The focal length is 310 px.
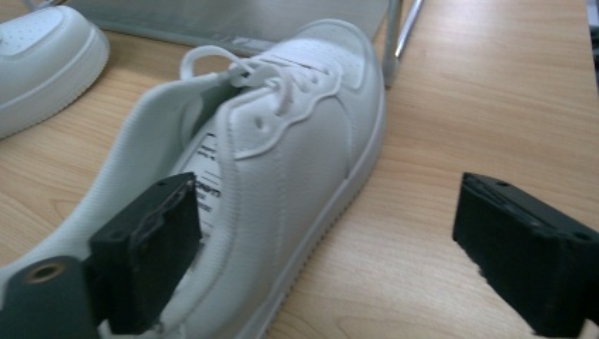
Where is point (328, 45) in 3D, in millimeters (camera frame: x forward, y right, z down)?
(206, 20, -83)

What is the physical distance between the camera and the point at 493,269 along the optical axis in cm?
7.6

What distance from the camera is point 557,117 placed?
23.1 cm

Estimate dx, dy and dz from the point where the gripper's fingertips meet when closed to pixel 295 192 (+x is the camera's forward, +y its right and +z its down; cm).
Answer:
(2.6, -1.0, 0.4)

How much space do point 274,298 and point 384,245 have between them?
0.254 feet

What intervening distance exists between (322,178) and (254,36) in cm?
23.9

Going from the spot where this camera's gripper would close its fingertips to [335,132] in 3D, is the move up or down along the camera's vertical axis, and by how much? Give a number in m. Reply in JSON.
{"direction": "up", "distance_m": 0.026}

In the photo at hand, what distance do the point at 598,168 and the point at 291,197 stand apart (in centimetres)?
21.5

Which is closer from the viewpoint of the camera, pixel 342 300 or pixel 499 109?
pixel 342 300

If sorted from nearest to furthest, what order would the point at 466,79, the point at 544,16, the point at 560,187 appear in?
1. the point at 560,187
2. the point at 466,79
3. the point at 544,16

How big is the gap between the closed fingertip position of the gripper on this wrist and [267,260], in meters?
0.040

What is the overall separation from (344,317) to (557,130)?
20.7 cm

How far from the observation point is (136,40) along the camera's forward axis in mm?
356

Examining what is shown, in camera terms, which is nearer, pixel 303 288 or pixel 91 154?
pixel 303 288

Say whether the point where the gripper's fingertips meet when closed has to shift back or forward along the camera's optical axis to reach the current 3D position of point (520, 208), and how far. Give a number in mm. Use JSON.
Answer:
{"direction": "back", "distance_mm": 41}

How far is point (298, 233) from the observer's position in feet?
0.484

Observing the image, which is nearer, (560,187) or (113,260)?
(113,260)

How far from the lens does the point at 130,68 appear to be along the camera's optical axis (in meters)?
0.325

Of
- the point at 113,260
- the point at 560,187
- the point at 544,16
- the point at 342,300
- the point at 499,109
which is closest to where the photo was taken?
the point at 113,260

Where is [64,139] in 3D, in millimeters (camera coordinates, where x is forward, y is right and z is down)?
(274, -211, -27)

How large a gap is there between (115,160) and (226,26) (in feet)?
0.873

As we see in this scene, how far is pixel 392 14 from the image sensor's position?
0.223 m

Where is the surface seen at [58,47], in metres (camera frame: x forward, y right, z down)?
(0.279, -0.220, -0.112)

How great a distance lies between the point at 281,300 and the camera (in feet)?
0.550

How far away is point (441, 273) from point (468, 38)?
0.234m

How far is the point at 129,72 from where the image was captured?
321 millimetres

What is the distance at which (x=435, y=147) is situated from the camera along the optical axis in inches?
8.96
